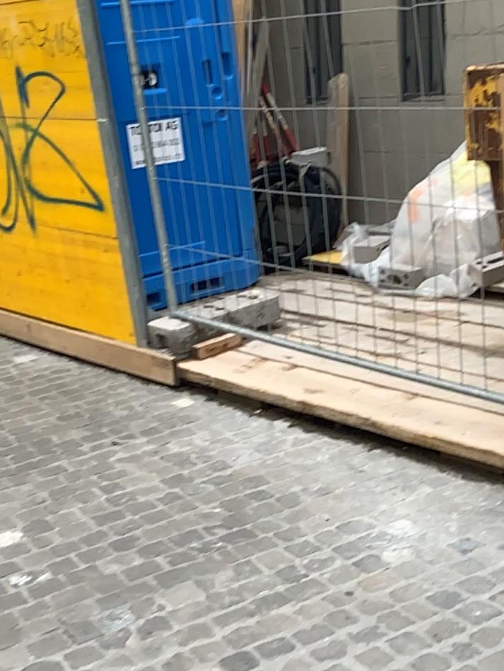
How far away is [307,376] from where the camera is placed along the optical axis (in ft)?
14.6

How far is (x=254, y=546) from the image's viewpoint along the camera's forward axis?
11.1ft

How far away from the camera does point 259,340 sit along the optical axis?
5009mm

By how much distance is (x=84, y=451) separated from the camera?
4.36 metres

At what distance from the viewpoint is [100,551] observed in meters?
3.49

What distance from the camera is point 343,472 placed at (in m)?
3.84

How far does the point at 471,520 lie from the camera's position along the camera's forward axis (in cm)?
335
